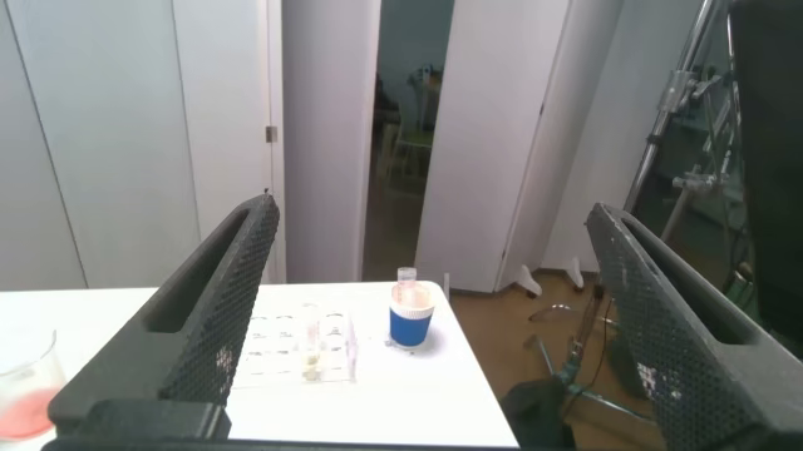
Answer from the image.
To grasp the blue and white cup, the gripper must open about 6 cm.
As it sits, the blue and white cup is 9 cm tall.
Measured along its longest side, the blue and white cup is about 10 cm.
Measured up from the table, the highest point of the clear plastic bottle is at 9 cm.
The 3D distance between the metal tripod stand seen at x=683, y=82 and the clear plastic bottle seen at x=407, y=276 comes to 76 cm.
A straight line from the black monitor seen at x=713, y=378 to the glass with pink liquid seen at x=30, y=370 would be 60 cm long.
